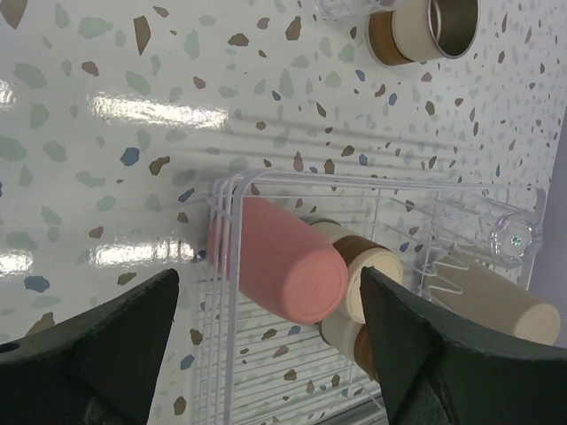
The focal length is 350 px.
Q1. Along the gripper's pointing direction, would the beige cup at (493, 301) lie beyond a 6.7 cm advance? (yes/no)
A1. yes

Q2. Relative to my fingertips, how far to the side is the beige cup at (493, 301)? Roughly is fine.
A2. For the beige cup at (493, 301): 9 in right.

